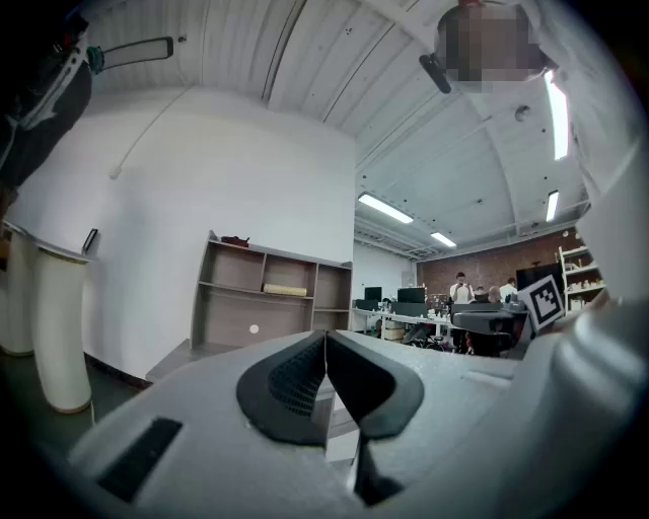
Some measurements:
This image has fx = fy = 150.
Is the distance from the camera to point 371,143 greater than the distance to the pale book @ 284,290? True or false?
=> true
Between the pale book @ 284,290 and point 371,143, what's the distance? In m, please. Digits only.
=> 2.034
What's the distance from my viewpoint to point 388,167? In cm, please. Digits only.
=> 202.5
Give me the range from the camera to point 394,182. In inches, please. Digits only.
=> 90.9
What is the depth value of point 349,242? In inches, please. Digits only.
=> 48.3
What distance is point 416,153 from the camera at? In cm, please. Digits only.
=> 167.9
